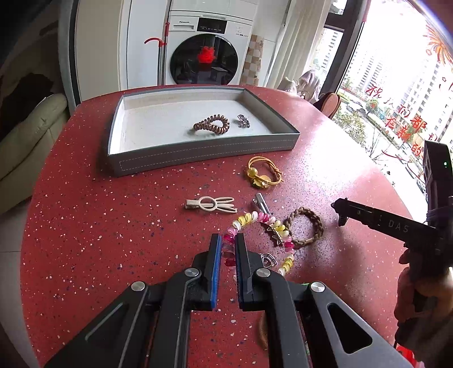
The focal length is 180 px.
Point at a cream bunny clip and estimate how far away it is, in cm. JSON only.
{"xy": [211, 204], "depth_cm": 18.6}
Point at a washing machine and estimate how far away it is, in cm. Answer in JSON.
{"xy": [207, 54], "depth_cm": 92.3}
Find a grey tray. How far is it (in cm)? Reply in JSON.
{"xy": [198, 156], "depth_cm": 22.2}
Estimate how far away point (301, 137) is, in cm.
33.7
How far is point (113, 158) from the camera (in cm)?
16.5
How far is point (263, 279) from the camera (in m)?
0.072
